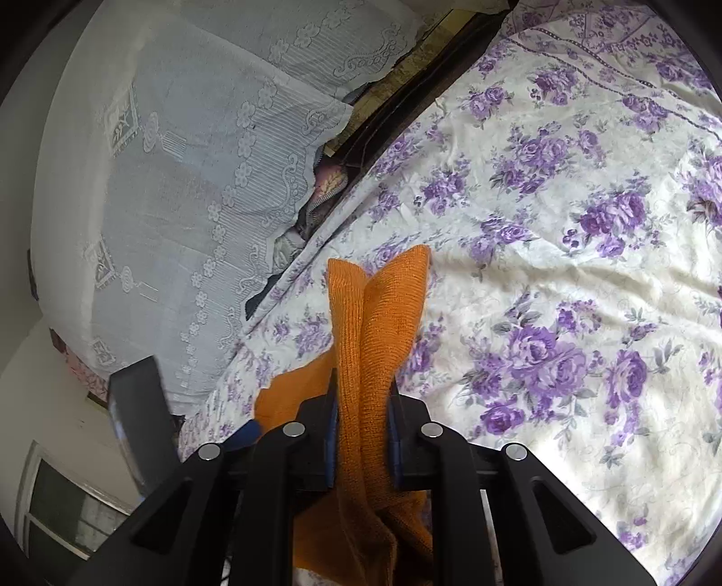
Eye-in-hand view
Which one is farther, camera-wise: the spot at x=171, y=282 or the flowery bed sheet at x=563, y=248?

The spot at x=171, y=282

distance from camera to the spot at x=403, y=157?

Approximately 25.1 centimeters

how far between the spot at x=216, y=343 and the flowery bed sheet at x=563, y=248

Approximately 87.6 centimeters

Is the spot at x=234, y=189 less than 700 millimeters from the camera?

Yes

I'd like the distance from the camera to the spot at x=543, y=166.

Approximately 14.9 centimeters

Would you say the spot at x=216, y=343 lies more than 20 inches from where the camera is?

Yes

